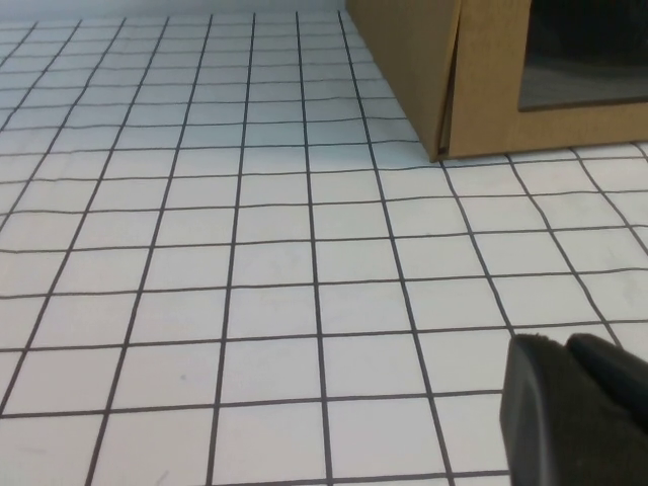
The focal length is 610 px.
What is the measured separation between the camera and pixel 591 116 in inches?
14.95

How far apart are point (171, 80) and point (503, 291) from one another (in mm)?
341

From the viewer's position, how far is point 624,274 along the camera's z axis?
0.980ft

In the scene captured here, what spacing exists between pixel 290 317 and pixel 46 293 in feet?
0.400

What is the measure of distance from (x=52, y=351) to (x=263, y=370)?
95 mm

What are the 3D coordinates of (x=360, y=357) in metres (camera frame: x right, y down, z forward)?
(0.015, 0.047, 0.263)

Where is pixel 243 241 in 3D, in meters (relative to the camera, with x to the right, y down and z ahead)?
(-0.044, -0.004, 0.330)

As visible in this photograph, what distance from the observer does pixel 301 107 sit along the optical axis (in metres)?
0.458

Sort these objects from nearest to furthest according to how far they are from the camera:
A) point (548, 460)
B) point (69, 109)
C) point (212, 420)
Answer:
point (548, 460) → point (212, 420) → point (69, 109)

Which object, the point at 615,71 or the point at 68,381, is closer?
the point at 68,381

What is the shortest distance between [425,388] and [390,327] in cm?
3.5

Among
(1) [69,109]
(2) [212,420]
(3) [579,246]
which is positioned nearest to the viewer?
(2) [212,420]

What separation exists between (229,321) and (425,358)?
9.0cm

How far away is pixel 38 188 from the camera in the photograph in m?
0.381

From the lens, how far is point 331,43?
0.559 metres

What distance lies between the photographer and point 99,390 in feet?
0.832

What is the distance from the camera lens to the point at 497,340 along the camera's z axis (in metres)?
0.268

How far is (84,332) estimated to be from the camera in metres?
0.280

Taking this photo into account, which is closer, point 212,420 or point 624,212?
point 212,420

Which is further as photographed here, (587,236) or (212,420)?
(587,236)

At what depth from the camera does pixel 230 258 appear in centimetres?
31.9

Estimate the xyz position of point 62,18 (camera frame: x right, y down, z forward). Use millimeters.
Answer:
(-273, -238, 643)

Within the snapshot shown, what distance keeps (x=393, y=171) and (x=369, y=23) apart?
0.209 meters
